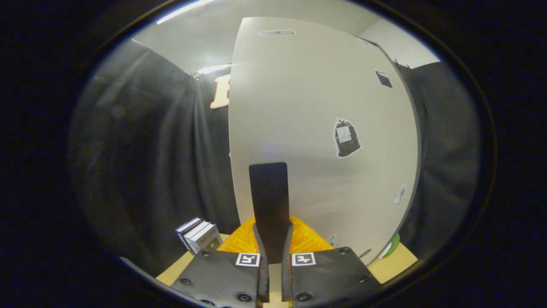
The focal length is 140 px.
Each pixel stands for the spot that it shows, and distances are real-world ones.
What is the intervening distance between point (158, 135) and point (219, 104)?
0.424 m

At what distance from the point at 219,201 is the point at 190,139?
0.484 m

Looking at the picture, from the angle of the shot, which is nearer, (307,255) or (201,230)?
(307,255)

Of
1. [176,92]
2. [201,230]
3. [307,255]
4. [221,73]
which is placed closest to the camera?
[307,255]

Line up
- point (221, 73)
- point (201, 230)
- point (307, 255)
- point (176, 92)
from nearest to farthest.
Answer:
point (307, 255)
point (201, 230)
point (176, 92)
point (221, 73)

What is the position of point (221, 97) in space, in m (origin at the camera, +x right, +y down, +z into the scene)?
(-0.348, -0.441, 0.737)

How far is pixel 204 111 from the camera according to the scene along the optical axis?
0.774 metres

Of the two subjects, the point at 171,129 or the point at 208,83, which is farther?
the point at 208,83

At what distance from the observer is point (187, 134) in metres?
0.749

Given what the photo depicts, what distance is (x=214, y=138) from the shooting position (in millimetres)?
765

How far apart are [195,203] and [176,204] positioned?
0.488 ft

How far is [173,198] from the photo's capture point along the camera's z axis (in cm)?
59.8

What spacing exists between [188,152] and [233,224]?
0.587 m

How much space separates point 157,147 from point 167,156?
0.085 meters

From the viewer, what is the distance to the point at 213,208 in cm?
77.9

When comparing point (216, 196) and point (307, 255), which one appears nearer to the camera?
point (307, 255)

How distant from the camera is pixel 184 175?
0.703m

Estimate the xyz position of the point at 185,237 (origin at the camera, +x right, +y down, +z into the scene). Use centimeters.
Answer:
(-30.4, 29.3, 31.5)

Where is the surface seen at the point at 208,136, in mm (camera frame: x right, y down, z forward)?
(-418, -160, 770)

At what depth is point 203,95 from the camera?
78.1 centimetres

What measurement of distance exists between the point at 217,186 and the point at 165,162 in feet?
1.164

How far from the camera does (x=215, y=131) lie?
0.764m

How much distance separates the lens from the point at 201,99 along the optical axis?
0.781m
